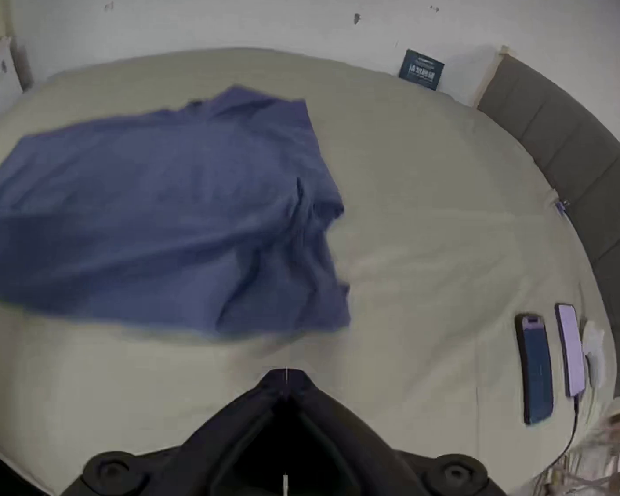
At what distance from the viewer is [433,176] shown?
37.3 cm

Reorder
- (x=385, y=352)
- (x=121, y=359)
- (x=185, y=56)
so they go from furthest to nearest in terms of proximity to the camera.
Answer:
(x=185, y=56) > (x=385, y=352) > (x=121, y=359)

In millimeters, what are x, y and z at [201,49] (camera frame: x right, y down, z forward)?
(-397, -776, 705)

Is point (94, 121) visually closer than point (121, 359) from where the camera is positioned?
No

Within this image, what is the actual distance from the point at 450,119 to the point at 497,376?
65.8 centimetres

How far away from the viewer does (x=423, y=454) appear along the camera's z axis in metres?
0.16

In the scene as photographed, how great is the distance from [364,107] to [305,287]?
1.450 feet

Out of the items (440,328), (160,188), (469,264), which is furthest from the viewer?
(469,264)

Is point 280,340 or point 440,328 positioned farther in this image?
point 440,328

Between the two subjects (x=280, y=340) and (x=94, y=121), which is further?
(x=94, y=121)

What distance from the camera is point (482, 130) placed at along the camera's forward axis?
23.78 inches

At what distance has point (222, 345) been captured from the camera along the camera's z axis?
7.17 inches

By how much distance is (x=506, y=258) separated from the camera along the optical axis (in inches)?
12.21

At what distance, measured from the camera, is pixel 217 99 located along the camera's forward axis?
0.35m

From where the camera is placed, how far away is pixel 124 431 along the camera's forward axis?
4.78 inches

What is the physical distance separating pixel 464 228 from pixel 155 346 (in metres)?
0.40

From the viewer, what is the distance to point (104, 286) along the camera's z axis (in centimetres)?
18.1

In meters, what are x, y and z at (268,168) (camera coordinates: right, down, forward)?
(-0.052, -0.101, 0.304)

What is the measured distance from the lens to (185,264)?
0.21 meters

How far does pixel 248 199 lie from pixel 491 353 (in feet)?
1.10

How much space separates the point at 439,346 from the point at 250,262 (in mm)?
206

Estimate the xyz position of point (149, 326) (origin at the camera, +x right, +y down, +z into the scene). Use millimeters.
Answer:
(-134, 65, 174)

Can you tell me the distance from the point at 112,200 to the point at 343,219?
0.907 ft
